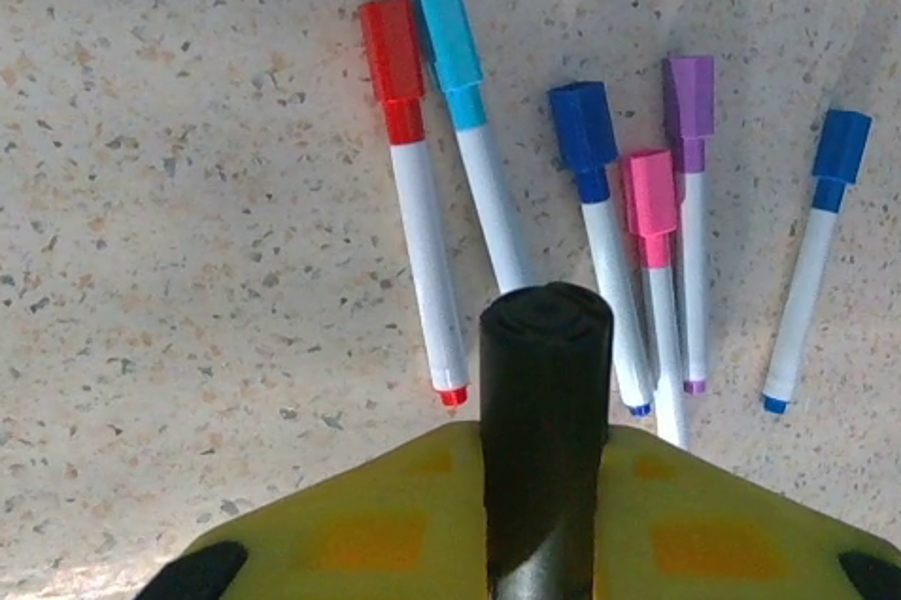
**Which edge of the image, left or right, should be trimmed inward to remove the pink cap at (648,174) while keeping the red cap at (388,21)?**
Right.

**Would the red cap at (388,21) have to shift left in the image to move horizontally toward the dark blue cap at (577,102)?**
No.

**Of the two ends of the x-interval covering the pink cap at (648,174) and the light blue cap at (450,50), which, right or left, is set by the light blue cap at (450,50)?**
Left.

